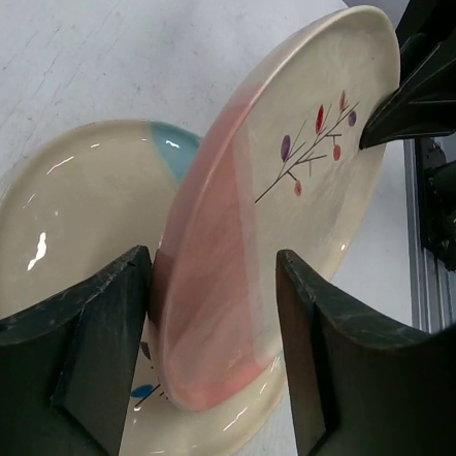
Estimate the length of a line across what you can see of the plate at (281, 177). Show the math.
Real size: about 18.0 cm
Edge pixels: (172, 399), (368, 8)
Size in the image = sqrt((368 - 172)^2 + (399 - 8)^2) = 437 px
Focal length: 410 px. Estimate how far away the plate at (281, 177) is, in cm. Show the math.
Depth = focal length * real size / size in the image = 410 * 18.0 / 437 = 16.9 cm
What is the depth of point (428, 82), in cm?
23.4
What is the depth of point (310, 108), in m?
0.17
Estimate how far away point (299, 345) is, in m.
0.09
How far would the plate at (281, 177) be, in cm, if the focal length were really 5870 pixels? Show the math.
Depth = focal length * real size / size in the image = 5870 * 18.0 / 437 = 241.8 cm
